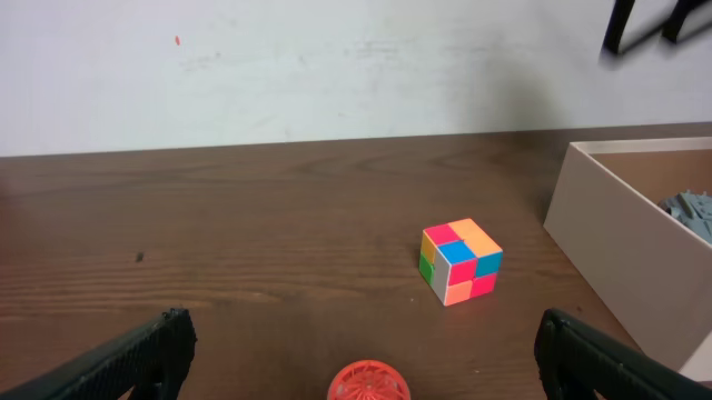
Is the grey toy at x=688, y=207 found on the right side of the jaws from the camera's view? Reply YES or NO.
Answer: YES
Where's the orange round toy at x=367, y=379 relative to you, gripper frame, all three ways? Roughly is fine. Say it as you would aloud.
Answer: one centimetre to the right, thirteen centimetres down, nine centimetres forward
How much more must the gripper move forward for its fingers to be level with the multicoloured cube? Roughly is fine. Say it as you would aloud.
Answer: seventeen centimetres
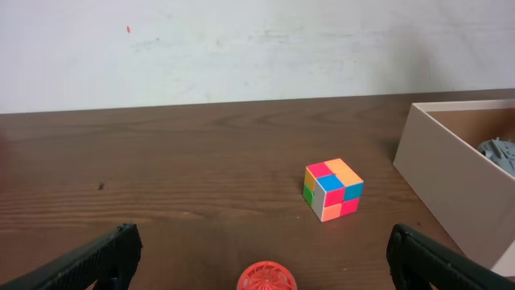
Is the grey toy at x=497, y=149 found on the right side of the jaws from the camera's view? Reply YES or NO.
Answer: YES
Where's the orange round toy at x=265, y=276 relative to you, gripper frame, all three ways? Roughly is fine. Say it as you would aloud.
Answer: one centimetre to the right, thirteen centimetres down, eight centimetres forward
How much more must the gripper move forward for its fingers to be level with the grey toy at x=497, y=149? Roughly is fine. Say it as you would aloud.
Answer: twenty centimetres
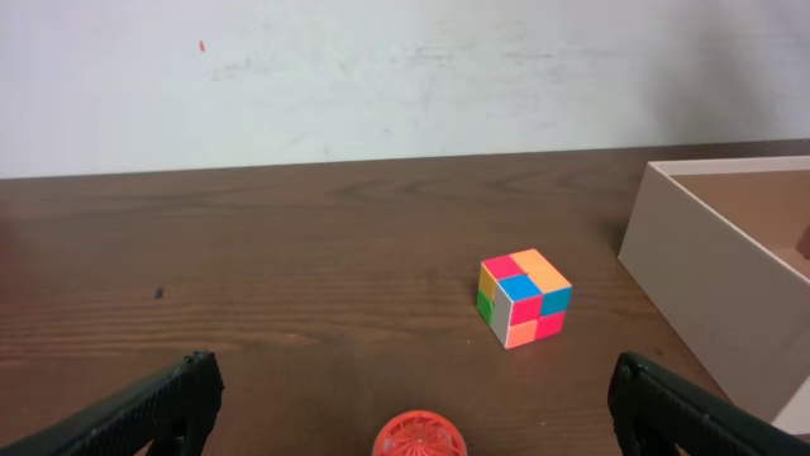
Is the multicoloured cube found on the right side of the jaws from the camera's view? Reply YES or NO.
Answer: YES
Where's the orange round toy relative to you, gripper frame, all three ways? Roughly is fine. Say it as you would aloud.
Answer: one centimetre to the right, thirteen centimetres down, eight centimetres forward
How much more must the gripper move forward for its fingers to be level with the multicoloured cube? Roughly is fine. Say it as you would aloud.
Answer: seventeen centimetres
